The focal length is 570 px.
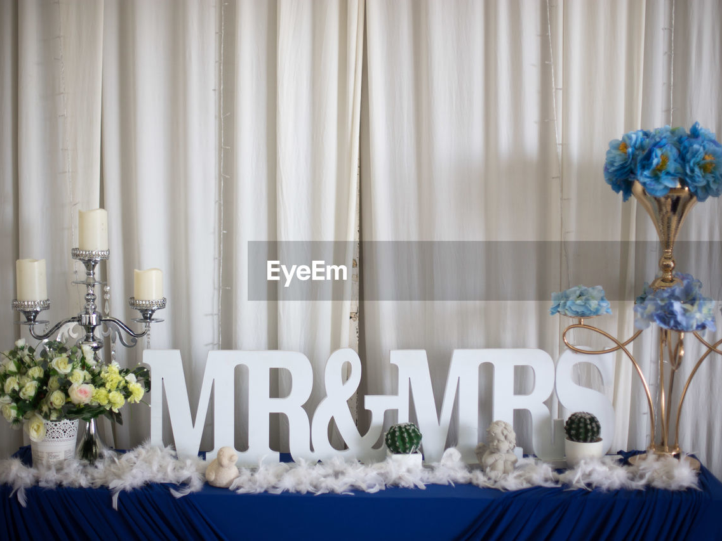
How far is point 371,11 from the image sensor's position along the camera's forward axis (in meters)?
1.72

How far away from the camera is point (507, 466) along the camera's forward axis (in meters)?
1.50

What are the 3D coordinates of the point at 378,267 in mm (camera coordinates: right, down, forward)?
(54, -10, 1789)

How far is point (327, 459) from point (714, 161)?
1.27 meters

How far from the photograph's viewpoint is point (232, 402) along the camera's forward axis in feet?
5.39

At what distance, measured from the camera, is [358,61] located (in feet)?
5.69

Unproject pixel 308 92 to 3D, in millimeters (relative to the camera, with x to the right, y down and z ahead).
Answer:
(-161, -546, 1762)

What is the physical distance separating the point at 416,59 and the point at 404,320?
810mm

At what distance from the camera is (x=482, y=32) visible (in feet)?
5.70

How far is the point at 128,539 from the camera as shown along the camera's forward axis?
1459 mm

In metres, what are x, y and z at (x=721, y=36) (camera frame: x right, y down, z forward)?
(1.07, -0.69, 1.69)

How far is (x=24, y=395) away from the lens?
1481 millimetres

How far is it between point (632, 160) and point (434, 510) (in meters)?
1.02

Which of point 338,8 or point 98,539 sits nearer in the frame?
point 98,539

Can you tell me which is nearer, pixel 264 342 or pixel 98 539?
pixel 98 539

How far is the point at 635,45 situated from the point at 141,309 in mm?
1612

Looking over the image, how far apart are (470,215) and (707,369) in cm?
85

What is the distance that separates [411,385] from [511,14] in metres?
1.15

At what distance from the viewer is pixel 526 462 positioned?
1.58 metres

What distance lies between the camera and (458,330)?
5.85 ft

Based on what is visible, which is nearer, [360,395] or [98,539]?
[98,539]
